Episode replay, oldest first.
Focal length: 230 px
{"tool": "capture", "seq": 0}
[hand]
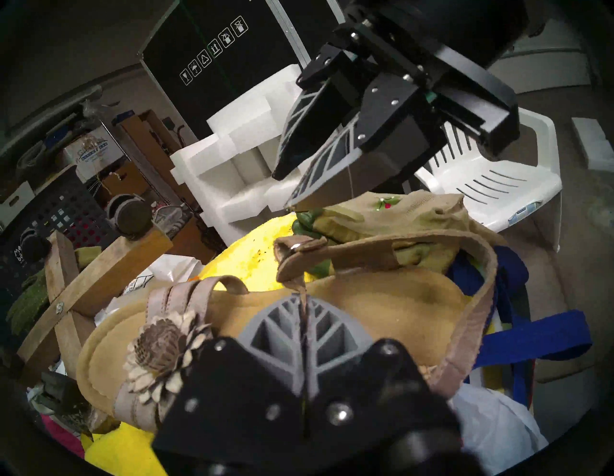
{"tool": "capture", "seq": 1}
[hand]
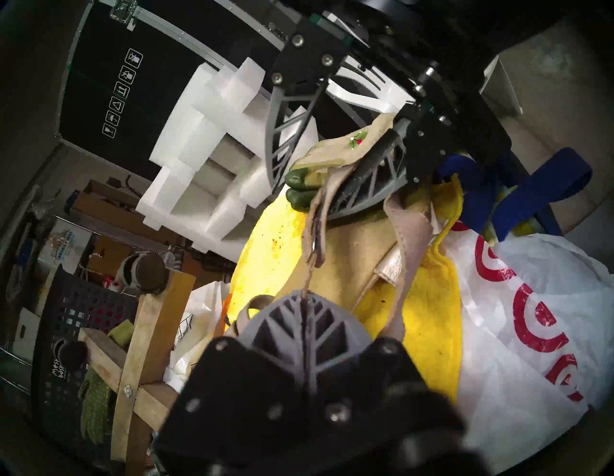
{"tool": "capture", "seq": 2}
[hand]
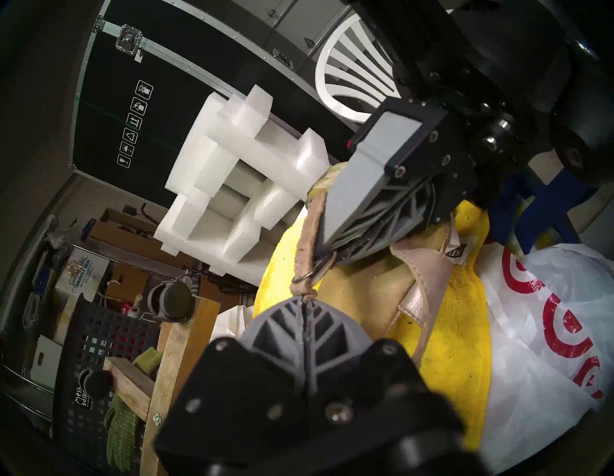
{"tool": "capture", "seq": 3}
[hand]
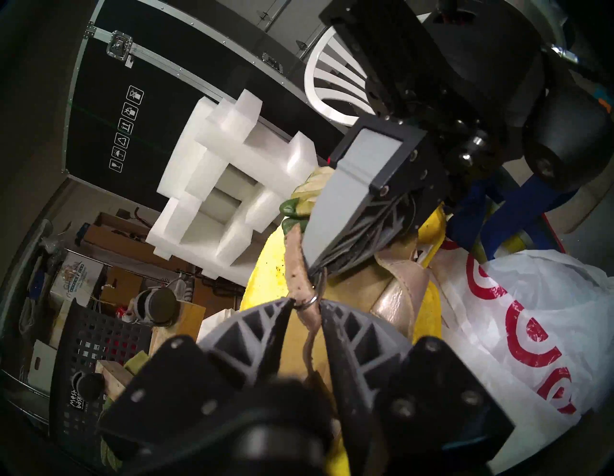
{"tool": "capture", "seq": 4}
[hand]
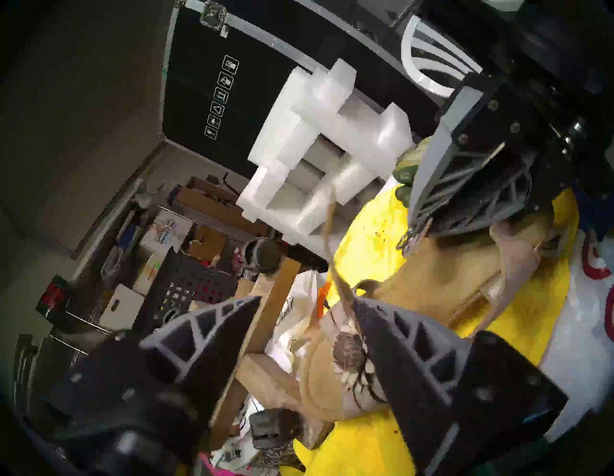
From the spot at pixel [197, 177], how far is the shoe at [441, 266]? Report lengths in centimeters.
316.0
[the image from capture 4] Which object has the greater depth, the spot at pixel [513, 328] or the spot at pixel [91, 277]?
spot at pixel [91, 277]
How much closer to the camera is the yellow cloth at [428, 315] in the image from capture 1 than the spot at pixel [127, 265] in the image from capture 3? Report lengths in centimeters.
198.1
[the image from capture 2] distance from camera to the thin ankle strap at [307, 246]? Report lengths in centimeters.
11.7
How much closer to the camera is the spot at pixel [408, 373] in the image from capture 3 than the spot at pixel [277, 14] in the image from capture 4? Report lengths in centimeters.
68.8
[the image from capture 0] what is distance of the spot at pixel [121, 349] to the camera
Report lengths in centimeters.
12.9
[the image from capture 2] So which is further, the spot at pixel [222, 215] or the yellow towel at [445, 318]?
spot at pixel [222, 215]
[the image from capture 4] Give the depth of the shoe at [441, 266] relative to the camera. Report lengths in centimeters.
15.6
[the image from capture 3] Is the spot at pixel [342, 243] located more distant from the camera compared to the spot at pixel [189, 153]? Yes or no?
no
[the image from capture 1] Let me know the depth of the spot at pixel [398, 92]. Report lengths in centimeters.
95.2
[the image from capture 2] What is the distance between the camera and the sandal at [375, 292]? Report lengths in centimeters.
14.2
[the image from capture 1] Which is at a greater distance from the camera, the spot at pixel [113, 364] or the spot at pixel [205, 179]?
spot at pixel [205, 179]
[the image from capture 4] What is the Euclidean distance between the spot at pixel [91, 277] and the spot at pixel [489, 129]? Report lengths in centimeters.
242.5
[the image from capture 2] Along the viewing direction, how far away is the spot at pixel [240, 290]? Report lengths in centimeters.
193.1
